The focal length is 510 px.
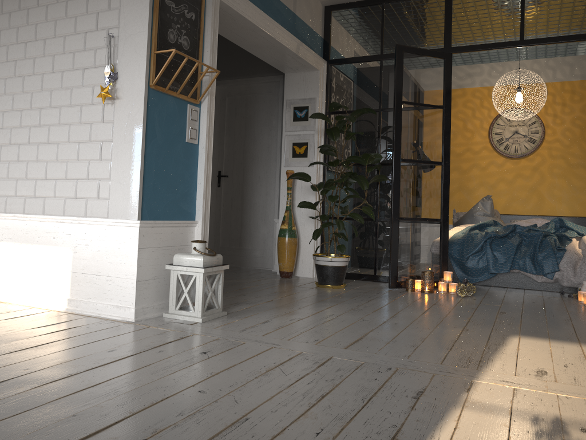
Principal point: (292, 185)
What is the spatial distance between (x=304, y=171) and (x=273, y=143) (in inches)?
30.6

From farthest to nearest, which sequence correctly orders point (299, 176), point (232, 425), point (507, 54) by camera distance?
point (507, 54) > point (299, 176) > point (232, 425)

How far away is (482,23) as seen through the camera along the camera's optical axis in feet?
16.2

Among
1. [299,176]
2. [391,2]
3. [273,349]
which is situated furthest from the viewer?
[391,2]

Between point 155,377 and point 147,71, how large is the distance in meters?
1.82

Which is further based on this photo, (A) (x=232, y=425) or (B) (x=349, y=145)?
(B) (x=349, y=145)

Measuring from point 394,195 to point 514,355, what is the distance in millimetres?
2323

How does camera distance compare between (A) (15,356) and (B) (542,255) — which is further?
(B) (542,255)

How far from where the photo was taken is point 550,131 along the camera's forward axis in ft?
23.0

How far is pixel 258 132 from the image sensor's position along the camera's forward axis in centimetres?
619

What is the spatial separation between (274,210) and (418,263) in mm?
1901

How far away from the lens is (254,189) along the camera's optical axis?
6.16 metres

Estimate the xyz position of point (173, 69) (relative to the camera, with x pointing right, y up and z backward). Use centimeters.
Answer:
(-78, 75, -329)

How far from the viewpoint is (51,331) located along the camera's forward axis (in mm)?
2676

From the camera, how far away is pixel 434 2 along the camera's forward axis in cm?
516

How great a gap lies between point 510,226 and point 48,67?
15.0ft

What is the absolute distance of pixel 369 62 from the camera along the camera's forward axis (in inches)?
213

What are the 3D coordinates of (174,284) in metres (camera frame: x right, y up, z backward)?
(-0.74, -0.61, -3.14)

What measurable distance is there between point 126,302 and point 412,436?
6.57 ft

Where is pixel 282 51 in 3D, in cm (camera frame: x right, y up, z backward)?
(-10, 129, -490)

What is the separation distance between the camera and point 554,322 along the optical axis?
345 cm

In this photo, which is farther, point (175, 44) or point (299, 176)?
point (299, 176)

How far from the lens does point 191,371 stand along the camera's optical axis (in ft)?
6.89
